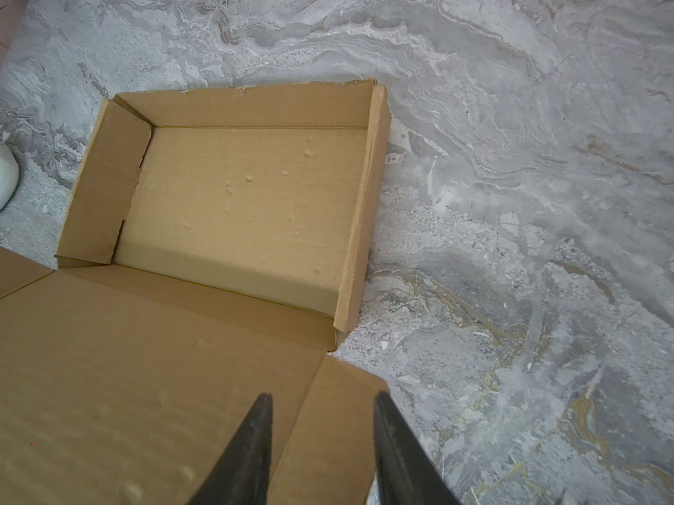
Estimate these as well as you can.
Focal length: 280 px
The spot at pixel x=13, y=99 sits 41.8 cm from the camera.
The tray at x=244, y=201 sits 26.2 cm from the camera.
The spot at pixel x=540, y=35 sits 22.3 cm from the camera.
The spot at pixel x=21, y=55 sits 43.4 cm from the camera.
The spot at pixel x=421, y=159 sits 23.1 cm from the camera.
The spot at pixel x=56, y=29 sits 41.6 cm from the camera.
